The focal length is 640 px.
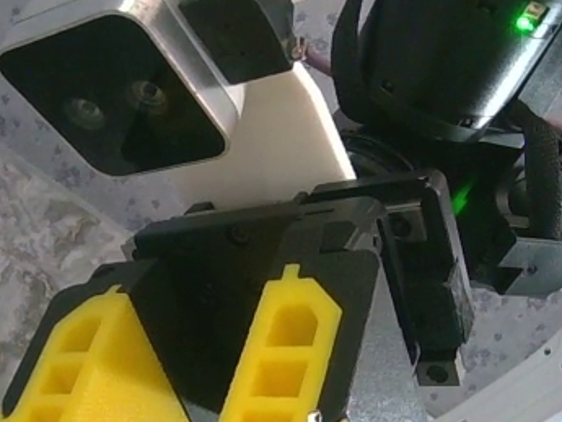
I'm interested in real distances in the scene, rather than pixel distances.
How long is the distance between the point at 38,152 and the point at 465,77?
766mm

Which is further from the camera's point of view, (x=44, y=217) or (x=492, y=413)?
(x=44, y=217)

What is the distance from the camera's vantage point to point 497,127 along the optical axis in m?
0.23

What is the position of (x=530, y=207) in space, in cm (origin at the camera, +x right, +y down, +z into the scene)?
(9.5, -0.1, 24.2)

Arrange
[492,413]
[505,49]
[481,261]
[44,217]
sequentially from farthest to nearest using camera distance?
[44,217], [492,413], [481,261], [505,49]

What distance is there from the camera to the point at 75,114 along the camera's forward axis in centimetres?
15.2

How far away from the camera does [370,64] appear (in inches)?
8.38

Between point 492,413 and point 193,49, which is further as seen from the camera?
point 492,413

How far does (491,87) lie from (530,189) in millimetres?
56

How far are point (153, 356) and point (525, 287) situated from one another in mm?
164

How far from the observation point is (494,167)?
0.24 m

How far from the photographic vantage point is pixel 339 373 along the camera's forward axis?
112 mm

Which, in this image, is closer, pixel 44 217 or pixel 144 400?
pixel 144 400

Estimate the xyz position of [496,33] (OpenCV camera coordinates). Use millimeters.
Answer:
(64, -52, 191)

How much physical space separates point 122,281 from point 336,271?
6.1 cm

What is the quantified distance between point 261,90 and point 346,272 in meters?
0.06

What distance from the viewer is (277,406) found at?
112 mm

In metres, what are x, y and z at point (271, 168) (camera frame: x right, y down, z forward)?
(-0.003, -0.011, 0.178)

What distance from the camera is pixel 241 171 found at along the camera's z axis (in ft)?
0.59

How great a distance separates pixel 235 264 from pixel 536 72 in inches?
4.94

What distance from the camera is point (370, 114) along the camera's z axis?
0.725 feet

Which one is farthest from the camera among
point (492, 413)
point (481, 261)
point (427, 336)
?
point (492, 413)

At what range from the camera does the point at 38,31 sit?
13.8 cm
